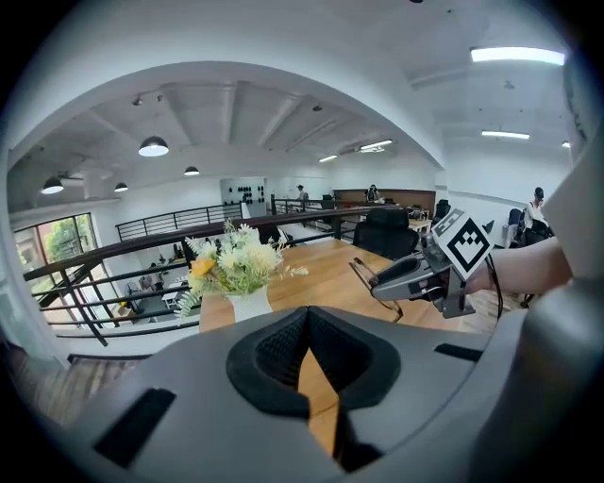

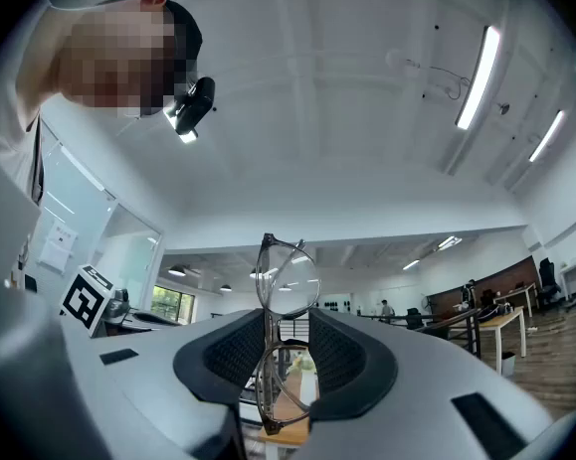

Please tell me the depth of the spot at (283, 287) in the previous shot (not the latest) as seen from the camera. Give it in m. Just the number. 0.60
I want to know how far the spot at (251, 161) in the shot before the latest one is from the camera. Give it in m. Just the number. 5.78
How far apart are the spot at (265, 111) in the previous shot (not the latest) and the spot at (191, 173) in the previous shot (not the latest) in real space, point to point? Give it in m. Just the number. 3.17
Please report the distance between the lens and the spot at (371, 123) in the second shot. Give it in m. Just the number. 1.91
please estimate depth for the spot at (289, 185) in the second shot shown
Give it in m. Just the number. 2.49
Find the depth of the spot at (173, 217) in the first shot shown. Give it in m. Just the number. 4.80
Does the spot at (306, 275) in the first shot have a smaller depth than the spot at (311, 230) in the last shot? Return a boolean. true
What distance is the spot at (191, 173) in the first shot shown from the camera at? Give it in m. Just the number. 3.85
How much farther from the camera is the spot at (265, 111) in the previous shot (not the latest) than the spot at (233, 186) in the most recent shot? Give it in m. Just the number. 0.57
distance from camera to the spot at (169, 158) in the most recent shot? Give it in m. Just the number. 2.27
